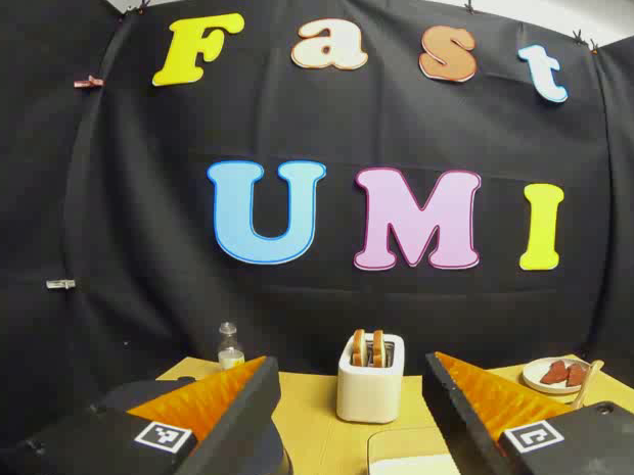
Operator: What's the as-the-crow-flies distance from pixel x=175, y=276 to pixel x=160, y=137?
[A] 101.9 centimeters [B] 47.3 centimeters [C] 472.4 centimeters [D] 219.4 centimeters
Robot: [B] 47.3 centimeters
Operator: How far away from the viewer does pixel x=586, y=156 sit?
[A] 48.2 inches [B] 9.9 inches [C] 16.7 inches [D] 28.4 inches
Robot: [D] 28.4 inches
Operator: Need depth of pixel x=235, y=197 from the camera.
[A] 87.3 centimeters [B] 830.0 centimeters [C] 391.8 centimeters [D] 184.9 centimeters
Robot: [A] 87.3 centimeters
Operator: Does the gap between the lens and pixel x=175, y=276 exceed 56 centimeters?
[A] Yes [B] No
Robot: [A] Yes
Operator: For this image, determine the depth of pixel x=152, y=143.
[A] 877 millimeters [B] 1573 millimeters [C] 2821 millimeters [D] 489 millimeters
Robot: [A] 877 millimeters
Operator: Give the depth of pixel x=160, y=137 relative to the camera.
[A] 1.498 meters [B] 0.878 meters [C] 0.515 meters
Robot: [B] 0.878 meters
